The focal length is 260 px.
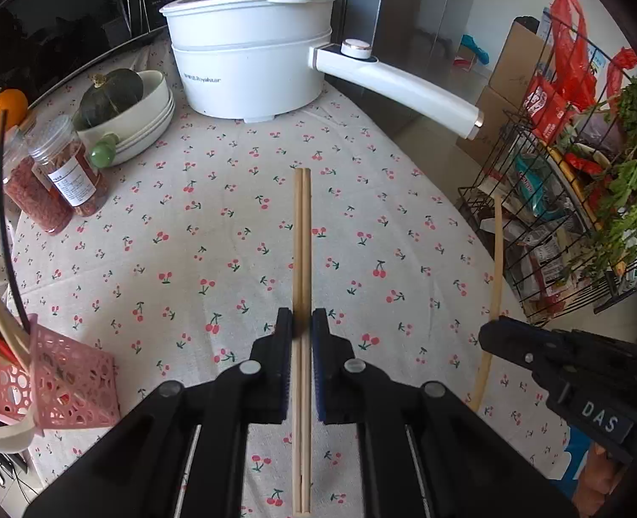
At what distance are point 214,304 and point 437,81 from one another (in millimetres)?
1059

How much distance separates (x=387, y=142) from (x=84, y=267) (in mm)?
398

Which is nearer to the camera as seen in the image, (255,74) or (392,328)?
(392,328)

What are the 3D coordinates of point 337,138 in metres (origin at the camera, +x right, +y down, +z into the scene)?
(0.026, -0.154, 0.308)

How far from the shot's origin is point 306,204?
0.446ft

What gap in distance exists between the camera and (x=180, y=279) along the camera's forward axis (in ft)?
0.677

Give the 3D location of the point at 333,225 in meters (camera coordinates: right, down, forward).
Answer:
(0.015, -0.032, 0.248)

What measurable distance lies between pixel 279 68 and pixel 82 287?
1.065 feet

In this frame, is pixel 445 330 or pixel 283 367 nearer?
pixel 283 367

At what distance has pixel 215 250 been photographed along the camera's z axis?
22.3 centimetres

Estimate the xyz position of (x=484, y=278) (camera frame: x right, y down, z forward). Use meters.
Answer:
(0.174, 0.022, 0.233)

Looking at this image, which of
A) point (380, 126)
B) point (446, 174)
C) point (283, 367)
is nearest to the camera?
point (283, 367)

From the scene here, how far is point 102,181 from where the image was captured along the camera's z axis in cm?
22.0

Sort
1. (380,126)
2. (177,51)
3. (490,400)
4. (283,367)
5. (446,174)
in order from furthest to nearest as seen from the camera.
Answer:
(446,174) → (380,126) → (177,51) → (490,400) → (283,367)

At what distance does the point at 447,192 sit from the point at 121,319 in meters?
0.844

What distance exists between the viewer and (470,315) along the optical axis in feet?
0.705

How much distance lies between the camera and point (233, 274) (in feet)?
0.706

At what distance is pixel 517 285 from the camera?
33.2 cm

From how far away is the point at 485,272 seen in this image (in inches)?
9.31

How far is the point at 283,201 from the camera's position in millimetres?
255

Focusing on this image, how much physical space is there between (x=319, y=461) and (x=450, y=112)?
0.338m

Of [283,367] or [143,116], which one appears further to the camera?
[143,116]

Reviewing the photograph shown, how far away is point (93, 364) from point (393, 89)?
0.382 metres
